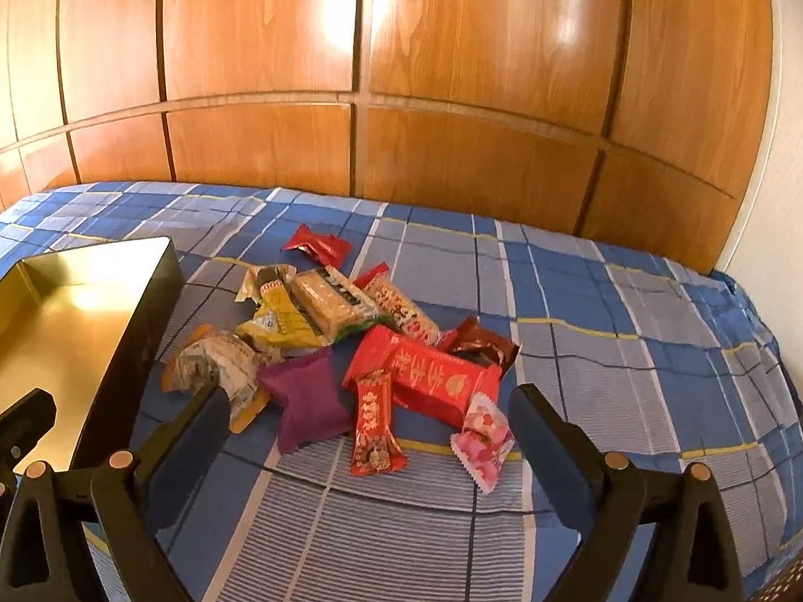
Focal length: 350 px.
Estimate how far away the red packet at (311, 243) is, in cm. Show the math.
Physical size ≈ 6.7 cm
Edges: (292, 236), (345, 257)
Apparent size = sqrt((345 - 292)^2 + (257 - 236)^2) = 57 px
Distance from the camera = focal length * physical size / apparent size = 350 * 6.7 / 57 = 41.1 cm
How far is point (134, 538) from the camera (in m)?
0.039
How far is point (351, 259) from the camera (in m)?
0.400
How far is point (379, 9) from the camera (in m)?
0.379
